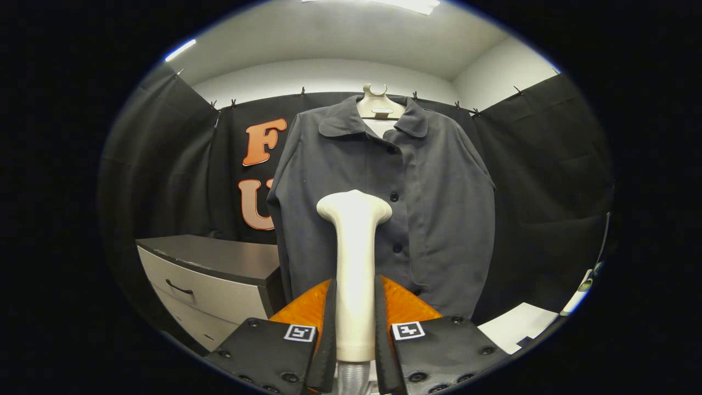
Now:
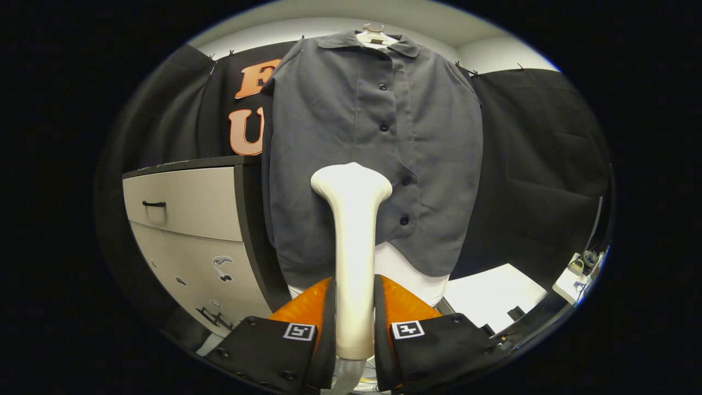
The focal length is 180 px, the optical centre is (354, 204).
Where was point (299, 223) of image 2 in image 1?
hidden
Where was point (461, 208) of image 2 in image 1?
[470, 299]
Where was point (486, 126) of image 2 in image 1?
[492, 172]
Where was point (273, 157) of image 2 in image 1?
[293, 285]
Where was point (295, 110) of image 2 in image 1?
[307, 237]
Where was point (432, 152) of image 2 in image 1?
[445, 260]
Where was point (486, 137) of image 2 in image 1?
[494, 184]
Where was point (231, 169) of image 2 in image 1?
[255, 290]
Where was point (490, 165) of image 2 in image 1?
[500, 213]
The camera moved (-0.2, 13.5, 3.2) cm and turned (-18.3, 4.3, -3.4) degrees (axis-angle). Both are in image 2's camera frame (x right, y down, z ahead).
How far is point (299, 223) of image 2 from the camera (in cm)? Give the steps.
Match in image 1: hidden, so can't triangulate
Depth by eye ≈ 25.8 cm
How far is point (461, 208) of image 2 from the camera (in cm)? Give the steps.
Match in image 1: (470, 299)
Lens distortion: too large to triangulate
Depth by eye ≈ 31.0 cm
